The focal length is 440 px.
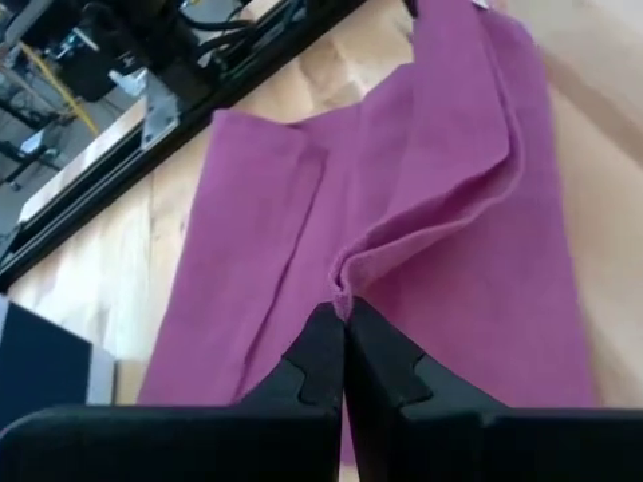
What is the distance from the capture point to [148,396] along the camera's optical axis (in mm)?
272

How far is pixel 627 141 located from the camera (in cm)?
19.6

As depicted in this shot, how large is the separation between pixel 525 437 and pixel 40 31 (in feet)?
3.006

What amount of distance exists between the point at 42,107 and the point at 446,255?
13.873 ft

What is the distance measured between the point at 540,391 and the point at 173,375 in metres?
0.208

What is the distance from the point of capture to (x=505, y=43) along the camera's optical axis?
249 mm

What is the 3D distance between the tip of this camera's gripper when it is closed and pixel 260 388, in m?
0.050

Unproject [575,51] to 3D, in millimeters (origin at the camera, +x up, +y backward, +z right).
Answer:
(101, -235, 134)

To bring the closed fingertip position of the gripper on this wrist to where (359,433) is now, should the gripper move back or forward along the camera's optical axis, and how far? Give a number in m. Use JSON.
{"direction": "back", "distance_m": 0.022}

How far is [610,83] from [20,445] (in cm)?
26.1

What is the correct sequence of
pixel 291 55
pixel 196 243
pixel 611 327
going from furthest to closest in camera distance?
pixel 291 55, pixel 196 243, pixel 611 327

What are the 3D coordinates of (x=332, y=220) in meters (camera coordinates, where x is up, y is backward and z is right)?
(0.013, -0.272, 0.007)

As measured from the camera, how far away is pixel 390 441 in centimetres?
6.6

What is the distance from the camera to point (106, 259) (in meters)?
0.421

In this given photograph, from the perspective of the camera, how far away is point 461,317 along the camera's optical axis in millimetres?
192

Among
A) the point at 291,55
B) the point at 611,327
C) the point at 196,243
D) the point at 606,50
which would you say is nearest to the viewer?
the point at 611,327

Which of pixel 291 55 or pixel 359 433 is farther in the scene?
pixel 291 55

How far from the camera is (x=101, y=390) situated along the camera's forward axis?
29.8 centimetres

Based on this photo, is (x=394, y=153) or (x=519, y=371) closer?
(x=519, y=371)

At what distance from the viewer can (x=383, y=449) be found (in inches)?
2.77

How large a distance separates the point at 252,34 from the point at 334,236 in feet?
0.851

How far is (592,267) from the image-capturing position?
179mm

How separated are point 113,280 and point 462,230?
12.75 inches

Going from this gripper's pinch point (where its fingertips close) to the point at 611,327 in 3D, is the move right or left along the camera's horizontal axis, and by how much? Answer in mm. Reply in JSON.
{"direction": "right", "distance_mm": 103}

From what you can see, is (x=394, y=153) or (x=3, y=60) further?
(x=3, y=60)

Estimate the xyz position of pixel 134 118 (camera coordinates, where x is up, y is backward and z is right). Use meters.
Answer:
(0.153, -0.534, -0.234)

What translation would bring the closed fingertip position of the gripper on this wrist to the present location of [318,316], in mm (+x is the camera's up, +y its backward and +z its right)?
(4, 18, -7)
